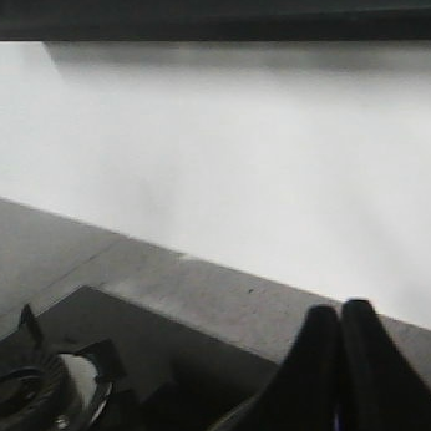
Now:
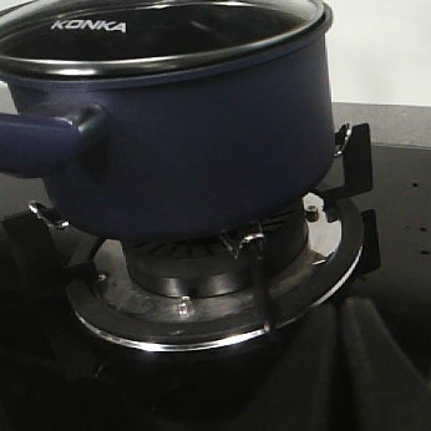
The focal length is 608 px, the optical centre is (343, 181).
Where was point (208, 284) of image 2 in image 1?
out of view
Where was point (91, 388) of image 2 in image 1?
out of view
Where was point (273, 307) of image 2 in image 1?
out of view
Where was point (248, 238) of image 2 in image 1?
out of view
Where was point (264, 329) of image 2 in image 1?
out of view
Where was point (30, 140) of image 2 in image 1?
out of view
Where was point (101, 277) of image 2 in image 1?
out of view
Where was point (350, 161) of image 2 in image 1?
out of view
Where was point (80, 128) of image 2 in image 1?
out of view
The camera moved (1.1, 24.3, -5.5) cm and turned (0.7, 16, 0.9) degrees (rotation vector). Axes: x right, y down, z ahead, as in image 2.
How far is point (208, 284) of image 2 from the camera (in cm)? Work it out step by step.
Same point in image 1: out of view, so can't triangulate
Depth: about 33.0 cm
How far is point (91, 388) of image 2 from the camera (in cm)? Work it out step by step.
Same point in image 1: out of view, so can't triangulate
Depth: about 29.5 cm
